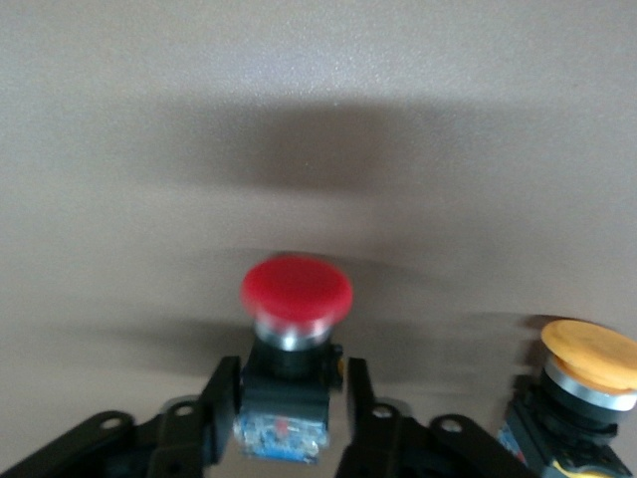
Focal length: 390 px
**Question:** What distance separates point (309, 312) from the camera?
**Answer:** about 128 millimetres

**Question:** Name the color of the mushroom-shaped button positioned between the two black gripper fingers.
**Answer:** Red.

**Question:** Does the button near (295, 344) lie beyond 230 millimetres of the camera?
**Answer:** nope

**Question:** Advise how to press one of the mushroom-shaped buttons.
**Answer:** Push straight down on the cap's center.

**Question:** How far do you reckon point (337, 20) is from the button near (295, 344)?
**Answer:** about 113 millimetres

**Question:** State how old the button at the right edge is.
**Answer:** Can't tell from the photo.

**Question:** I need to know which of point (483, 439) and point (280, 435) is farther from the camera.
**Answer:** point (280, 435)

